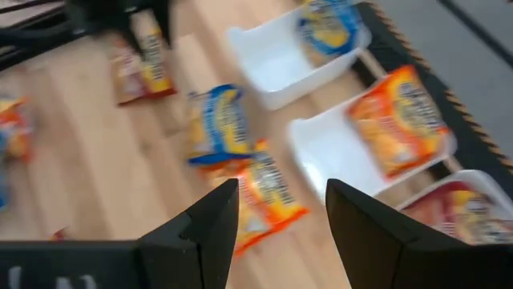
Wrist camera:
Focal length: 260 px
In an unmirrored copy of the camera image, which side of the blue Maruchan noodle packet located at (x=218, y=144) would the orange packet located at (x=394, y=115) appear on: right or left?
right
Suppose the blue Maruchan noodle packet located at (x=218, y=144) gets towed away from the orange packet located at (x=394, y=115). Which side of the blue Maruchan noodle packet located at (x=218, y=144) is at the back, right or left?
right
